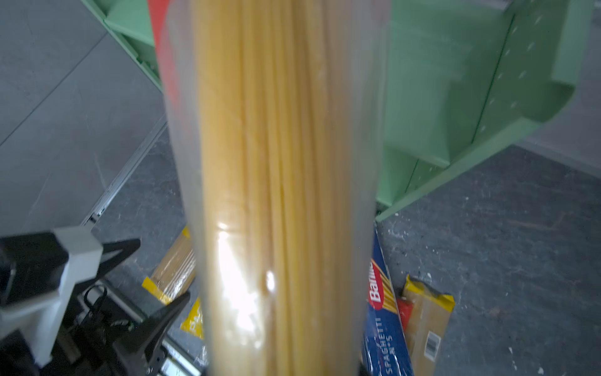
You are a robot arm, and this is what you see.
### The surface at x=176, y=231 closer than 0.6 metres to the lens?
Yes.

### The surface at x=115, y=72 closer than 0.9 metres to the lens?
Yes.

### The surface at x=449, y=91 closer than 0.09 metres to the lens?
No.

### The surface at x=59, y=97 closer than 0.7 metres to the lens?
Yes.

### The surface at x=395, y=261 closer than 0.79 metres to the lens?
Yes.

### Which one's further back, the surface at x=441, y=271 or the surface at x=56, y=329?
The surface at x=441, y=271, it's more distant.

